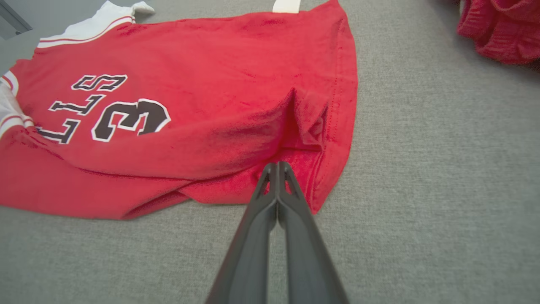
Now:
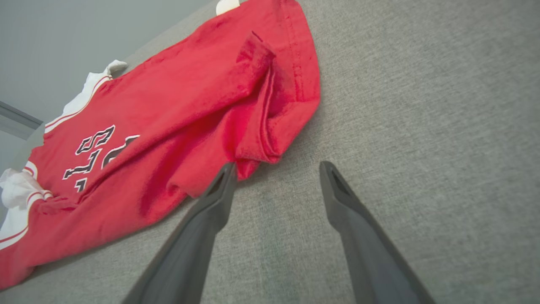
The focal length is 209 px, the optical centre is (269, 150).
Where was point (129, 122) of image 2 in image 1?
[145, 80]
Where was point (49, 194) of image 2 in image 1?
[31, 122]
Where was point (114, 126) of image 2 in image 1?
[125, 77]
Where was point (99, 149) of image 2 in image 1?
[102, 95]
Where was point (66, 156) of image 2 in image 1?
[58, 85]
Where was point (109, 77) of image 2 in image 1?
[132, 19]
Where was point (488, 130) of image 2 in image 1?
[475, 227]
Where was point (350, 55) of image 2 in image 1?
[386, 112]
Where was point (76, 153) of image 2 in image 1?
[73, 87]
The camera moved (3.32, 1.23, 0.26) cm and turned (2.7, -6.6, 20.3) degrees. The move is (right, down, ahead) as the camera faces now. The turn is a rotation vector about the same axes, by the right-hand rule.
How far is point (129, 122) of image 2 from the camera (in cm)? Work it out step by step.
Same point in image 1: (145, 80)
Lens distortion: small
With the camera's turn undone = (145, 80) rotated by (-2.7, 6.6, -20.3) degrees = (163, 134)
Disparity in x = 163 − 129 = 34 px
Pixels from centre = 163 − 269 = -106 px
Depth = (focal length × move right − pixels from centre × move ahead) ÷ disparity = (209 × 3.32 − (-106) × 0.26) ÷ 34 = (693.88 − (-27.56)) ÷ 34 = 721.44 ÷ 34 = 21.2 cm
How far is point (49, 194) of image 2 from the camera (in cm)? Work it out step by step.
Same point in image 1: (31, 122)
Lens distortion: too large to triangulate
Depth by eye ≈ 20.8 cm
